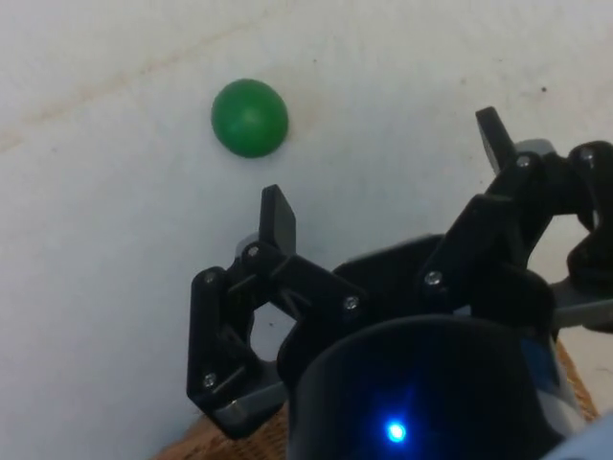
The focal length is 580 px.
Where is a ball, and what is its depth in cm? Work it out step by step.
Position in the image: (249, 117)
Endpoints: (221, 90), (278, 147)
Size in pixels = √((278 − 221)² + (147 − 90)²) = 81 px
True size ≈ 4.3 cm
Distance = focal length × true size ÷ size in pixels = 580 × 4.3 ÷ 81 = 30.8 cm
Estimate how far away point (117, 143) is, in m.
0.365
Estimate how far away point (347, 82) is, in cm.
34.2
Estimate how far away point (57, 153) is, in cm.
37.0
